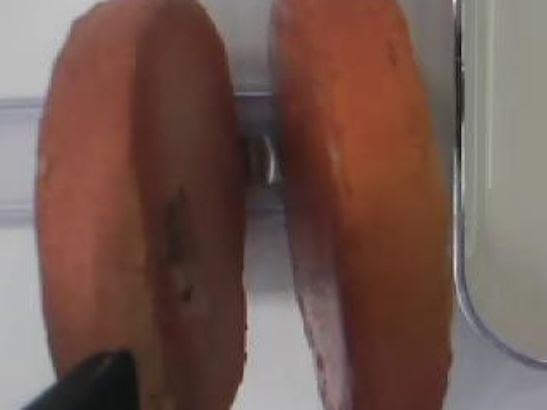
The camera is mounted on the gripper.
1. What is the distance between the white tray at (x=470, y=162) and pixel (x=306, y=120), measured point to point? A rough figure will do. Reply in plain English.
Somewhere around 9 cm.
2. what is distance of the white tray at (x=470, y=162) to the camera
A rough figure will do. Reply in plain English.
21 cm from the camera.
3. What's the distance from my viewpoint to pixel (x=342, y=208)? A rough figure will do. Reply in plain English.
Maybe 13 cm.
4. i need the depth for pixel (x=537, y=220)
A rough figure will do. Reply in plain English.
23 cm, roughly.
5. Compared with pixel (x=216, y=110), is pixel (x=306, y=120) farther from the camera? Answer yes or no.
No
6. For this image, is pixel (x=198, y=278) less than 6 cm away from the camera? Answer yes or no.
No
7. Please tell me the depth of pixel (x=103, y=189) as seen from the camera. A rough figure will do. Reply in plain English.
Close to 13 cm.
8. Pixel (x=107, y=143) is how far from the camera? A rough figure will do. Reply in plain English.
Approximately 13 cm.
